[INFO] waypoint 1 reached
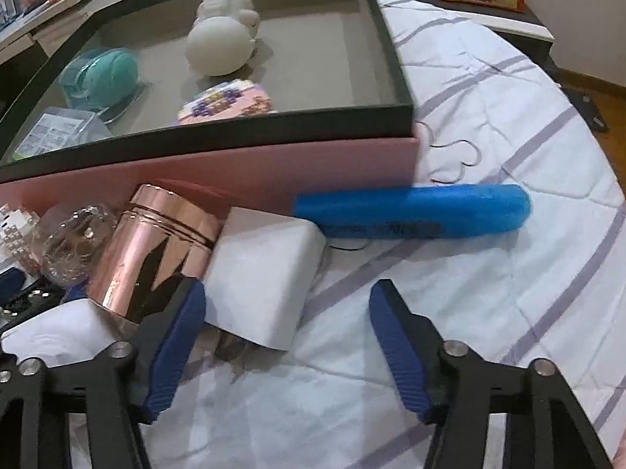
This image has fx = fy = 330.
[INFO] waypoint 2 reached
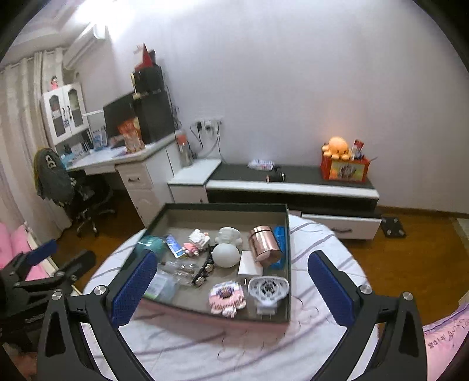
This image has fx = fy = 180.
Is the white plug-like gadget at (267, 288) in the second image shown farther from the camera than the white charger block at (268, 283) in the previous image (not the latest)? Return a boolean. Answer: True
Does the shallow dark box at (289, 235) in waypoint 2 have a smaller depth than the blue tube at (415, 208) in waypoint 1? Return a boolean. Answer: False
